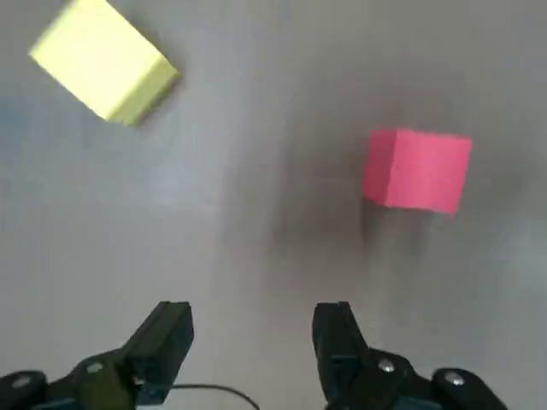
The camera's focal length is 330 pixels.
**Question:** Tell me how wide the red cube at pixel 414,168 is. Tell me briefly.
**Answer:** Width-wise, the red cube at pixel 414,168 comes in at 7.9 cm.

